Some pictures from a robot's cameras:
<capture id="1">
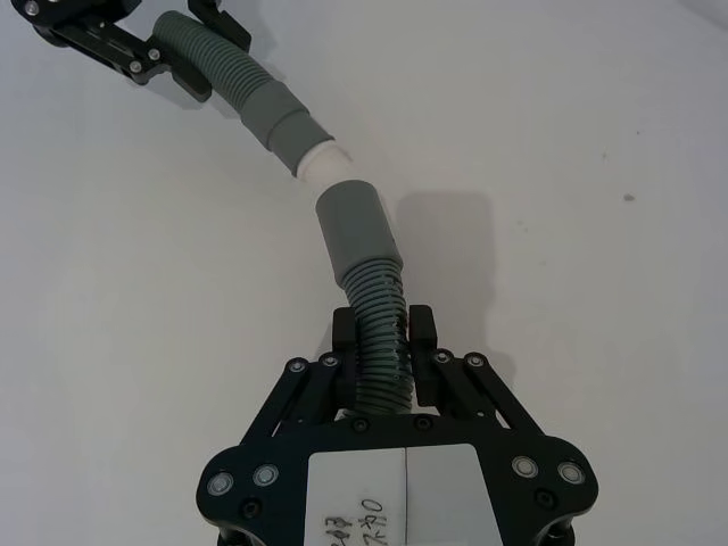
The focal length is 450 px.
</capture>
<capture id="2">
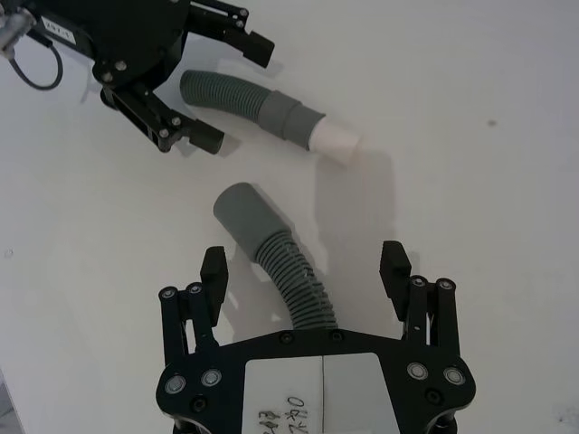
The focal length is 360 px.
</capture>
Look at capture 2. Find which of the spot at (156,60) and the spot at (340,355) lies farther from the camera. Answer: The spot at (156,60)
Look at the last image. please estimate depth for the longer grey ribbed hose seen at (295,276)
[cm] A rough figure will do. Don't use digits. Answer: Sixteen centimetres
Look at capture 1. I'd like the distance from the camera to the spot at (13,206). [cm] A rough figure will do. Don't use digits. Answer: Twenty-three centimetres
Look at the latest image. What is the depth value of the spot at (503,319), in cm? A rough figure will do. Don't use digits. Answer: Sixteen centimetres
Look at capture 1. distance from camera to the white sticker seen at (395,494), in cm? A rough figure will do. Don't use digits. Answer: Ten centimetres
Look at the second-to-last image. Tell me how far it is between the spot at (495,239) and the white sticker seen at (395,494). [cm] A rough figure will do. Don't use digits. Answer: Thirteen centimetres
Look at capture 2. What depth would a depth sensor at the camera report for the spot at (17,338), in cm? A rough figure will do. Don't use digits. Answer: Nineteen centimetres
